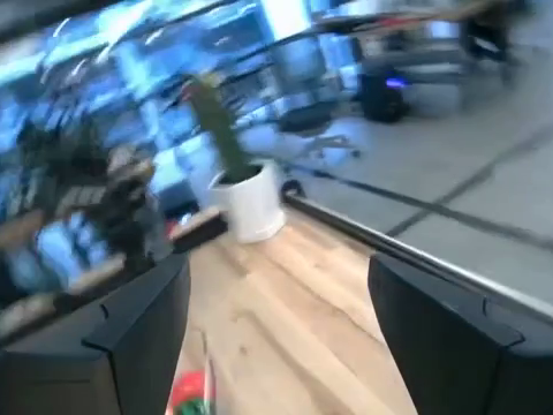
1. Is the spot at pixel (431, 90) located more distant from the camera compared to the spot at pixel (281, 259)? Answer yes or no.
Yes.
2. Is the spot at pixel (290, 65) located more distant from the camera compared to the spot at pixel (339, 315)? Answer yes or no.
Yes.
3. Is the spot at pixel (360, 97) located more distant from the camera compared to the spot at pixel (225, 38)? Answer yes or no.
Yes.
